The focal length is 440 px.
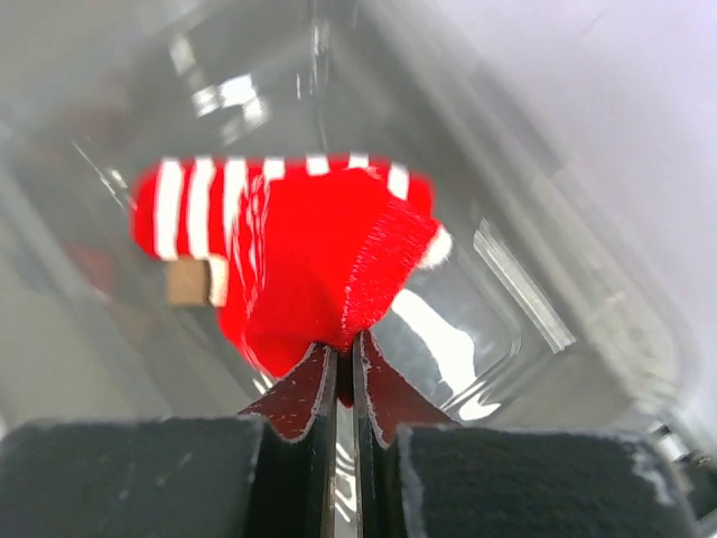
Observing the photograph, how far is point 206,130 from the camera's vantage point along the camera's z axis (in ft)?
1.241

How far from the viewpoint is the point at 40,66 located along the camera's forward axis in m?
0.379

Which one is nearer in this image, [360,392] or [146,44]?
[360,392]

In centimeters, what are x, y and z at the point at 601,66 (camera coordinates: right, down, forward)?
(17.3, -14.7, 30.9)

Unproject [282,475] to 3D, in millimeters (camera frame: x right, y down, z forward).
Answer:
(-7, 18, 39)

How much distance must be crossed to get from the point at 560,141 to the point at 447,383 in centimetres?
22.5

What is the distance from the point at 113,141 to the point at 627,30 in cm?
39.9

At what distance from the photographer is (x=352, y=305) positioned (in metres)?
0.127

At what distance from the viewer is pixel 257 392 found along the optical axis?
0.355 metres

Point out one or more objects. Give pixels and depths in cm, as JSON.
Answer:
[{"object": "red striped sock", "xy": [304, 258], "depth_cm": 13.7}]

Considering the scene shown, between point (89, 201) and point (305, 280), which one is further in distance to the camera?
point (89, 201)

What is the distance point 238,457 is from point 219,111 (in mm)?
397

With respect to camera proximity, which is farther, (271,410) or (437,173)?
(437,173)

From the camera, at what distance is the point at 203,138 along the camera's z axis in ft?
1.238

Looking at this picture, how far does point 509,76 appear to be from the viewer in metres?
0.378

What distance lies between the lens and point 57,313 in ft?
1.171

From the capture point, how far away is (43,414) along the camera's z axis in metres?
0.348

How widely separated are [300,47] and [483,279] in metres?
0.260
